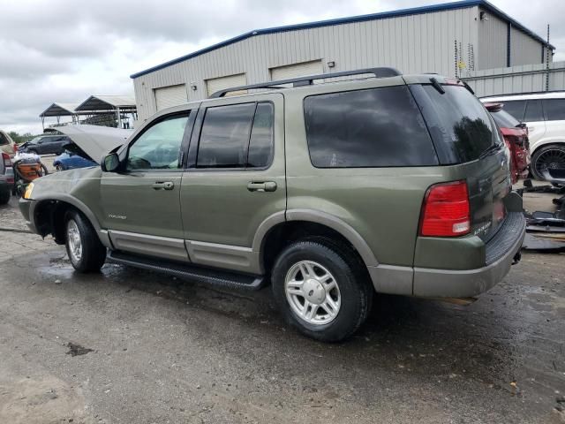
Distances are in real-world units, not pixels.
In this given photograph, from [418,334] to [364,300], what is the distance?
657mm

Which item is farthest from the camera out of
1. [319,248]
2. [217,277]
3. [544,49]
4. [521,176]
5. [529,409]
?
[544,49]

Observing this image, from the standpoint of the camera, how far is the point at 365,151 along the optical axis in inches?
121

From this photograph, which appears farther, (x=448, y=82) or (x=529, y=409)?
(x=448, y=82)

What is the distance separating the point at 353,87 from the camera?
3.18 m

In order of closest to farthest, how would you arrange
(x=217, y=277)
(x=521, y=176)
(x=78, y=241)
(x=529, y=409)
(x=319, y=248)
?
(x=529, y=409) → (x=319, y=248) → (x=217, y=277) → (x=78, y=241) → (x=521, y=176)

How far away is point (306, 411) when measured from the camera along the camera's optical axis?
2.69 m

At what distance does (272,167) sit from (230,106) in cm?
73

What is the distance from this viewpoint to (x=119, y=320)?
409 centimetres

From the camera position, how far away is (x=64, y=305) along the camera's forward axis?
452cm

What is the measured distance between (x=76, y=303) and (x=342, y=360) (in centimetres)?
277

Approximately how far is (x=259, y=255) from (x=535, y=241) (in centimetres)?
362

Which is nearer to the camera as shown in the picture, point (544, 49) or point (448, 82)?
point (448, 82)

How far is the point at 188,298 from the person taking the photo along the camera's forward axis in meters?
4.55

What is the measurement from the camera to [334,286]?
3342 mm

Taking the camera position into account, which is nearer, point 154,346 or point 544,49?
point 154,346

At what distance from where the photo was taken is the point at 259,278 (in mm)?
3766

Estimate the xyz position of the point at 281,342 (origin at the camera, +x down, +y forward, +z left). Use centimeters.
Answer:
(98, 354, 1)

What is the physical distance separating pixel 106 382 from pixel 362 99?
2.53 m

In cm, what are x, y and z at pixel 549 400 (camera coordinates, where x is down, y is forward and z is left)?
(107, 265, -151)

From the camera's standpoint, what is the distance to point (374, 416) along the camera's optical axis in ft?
8.56

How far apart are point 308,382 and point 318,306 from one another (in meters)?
0.61

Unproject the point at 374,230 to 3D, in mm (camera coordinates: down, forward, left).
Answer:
(122, 3021, -595)
